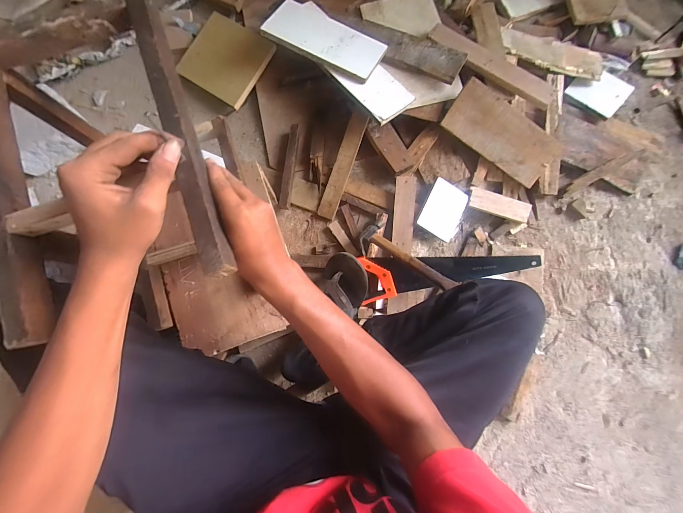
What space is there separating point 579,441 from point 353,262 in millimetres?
712

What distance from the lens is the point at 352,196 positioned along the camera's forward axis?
75.2cm

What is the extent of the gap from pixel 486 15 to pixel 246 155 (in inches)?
28.82

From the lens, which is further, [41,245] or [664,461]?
[664,461]

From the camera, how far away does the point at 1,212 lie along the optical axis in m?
0.28

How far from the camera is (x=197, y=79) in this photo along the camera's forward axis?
2.605ft

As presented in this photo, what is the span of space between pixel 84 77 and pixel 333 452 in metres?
1.14

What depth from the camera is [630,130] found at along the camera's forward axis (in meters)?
0.79

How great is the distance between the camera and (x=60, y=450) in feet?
0.80

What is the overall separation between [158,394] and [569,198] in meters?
0.99

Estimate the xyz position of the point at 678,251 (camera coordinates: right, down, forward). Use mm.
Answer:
(886, -14, 769)

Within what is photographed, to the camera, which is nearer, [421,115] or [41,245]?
[41,245]

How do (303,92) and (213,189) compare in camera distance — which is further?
(303,92)

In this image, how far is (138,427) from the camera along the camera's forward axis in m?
0.37

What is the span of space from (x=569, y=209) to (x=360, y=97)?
623mm

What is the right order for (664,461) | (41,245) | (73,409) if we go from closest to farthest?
1. (73,409)
2. (41,245)
3. (664,461)

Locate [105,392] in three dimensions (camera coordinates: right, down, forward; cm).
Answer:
(-21.8, 12.6, 27.0)

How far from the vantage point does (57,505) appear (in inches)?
9.58

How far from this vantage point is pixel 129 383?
37.9 cm

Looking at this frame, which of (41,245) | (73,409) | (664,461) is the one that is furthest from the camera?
(664,461)

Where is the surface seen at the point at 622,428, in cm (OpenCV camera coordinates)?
(69.6, 42.6, 72.5)

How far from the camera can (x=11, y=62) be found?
334 mm

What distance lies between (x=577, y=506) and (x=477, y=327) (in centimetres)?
64.6
